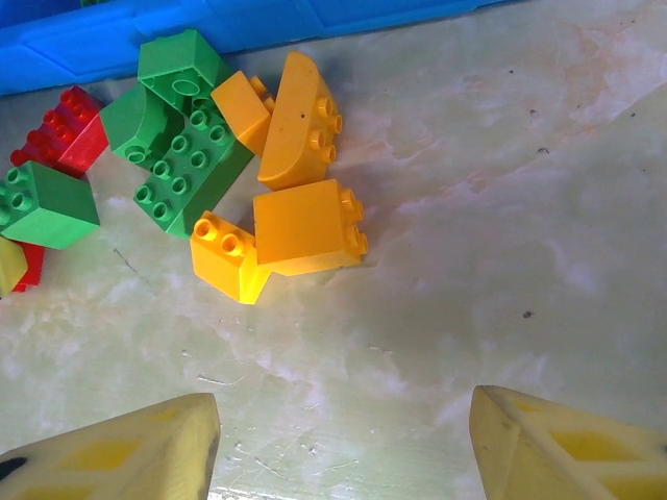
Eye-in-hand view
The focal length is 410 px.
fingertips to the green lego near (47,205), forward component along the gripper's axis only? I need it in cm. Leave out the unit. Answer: 13.5
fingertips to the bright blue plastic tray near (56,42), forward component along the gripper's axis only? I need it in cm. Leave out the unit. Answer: 16.6
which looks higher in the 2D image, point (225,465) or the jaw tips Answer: the jaw tips
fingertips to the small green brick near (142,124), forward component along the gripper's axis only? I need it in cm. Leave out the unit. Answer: 14.7
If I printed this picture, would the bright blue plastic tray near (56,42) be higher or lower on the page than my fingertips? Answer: higher
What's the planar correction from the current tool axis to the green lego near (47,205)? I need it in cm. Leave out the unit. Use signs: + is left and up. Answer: 15.5, 0.4
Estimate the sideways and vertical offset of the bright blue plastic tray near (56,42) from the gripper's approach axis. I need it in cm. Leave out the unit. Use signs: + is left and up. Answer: 14.7, 8.3
